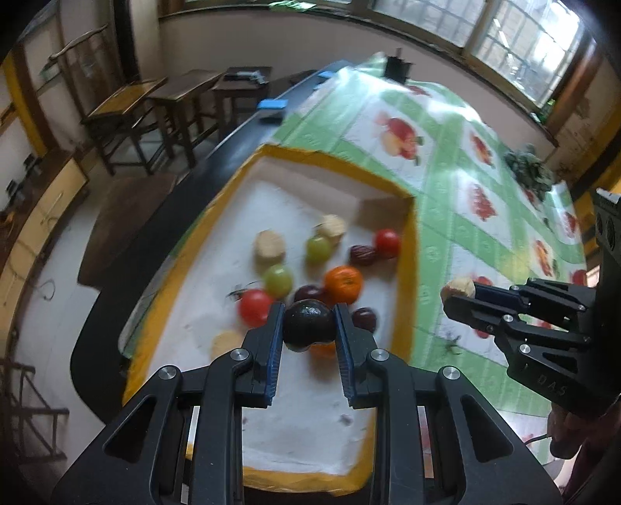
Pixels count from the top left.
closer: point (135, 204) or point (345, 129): Point (345, 129).
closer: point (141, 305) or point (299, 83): Point (141, 305).
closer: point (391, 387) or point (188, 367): Point (391, 387).
